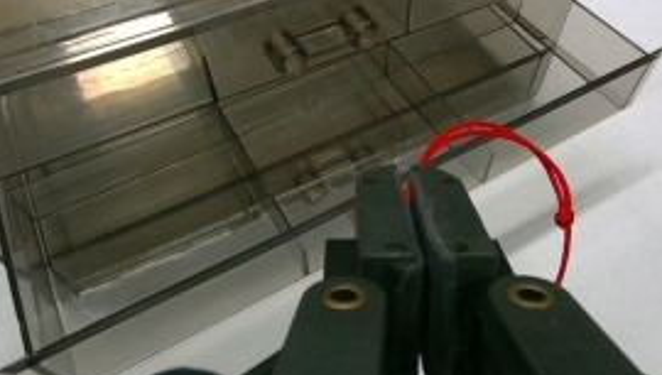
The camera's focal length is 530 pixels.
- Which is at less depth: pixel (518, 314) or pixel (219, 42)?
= pixel (518, 314)
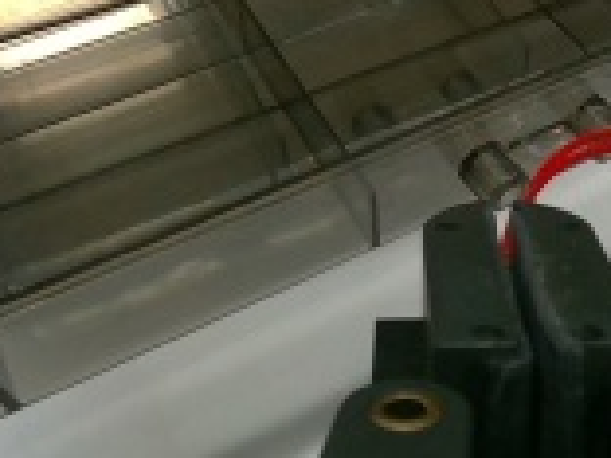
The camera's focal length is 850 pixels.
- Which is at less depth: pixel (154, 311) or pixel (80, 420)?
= pixel (154, 311)
